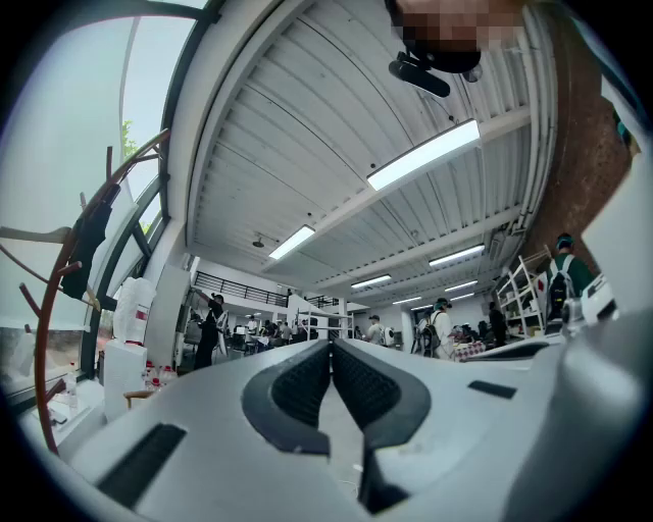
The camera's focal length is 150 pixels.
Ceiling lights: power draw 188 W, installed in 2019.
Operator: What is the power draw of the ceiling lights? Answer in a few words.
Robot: 188 W
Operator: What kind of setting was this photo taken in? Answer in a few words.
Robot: A large indoor room with people
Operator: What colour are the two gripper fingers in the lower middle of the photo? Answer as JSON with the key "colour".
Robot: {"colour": "black"}
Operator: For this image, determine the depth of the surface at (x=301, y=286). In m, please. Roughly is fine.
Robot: 4.5
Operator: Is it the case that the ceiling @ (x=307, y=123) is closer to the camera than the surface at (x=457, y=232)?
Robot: yep
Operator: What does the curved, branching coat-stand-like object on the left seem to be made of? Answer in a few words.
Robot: Wood
